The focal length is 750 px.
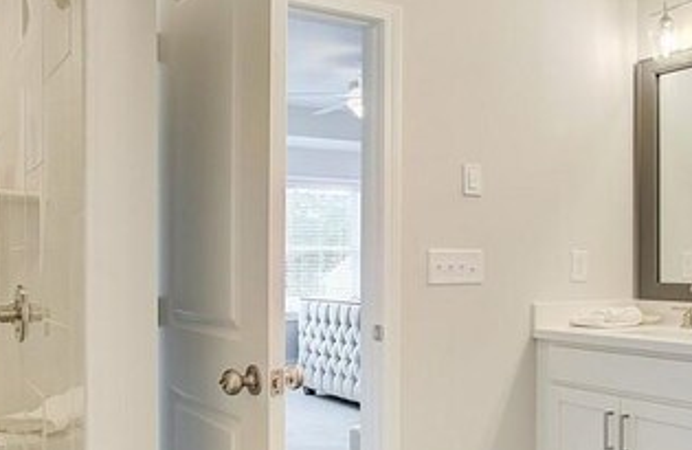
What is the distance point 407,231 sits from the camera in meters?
2.65

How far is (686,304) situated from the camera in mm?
2972

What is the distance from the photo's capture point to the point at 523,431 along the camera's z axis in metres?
2.87

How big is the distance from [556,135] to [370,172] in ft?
2.85

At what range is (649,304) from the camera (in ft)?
10.2

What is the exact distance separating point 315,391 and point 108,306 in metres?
5.23

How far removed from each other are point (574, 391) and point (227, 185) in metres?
1.71

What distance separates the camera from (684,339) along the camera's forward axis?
241cm

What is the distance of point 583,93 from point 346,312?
3.33 meters

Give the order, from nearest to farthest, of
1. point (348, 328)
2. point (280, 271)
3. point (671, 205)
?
1. point (280, 271)
2. point (671, 205)
3. point (348, 328)

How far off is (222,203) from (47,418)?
26.5 inches

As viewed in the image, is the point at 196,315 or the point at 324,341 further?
the point at 324,341

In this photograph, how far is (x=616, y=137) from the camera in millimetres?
3176

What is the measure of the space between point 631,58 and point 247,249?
2.35m

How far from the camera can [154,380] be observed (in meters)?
1.51

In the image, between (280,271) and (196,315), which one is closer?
(280,271)

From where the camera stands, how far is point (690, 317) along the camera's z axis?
2.86 m

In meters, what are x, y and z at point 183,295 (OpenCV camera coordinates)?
(-0.40, 0.18, 1.89)

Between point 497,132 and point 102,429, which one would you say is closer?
point 102,429

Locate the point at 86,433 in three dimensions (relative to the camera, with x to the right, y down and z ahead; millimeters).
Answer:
(-484, 393, 1428)

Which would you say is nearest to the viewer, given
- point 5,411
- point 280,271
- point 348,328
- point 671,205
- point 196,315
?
point 280,271

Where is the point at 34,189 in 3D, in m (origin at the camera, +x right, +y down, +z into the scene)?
(-0.79, -0.09, 1.99)

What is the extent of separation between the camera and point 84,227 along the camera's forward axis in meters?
1.46
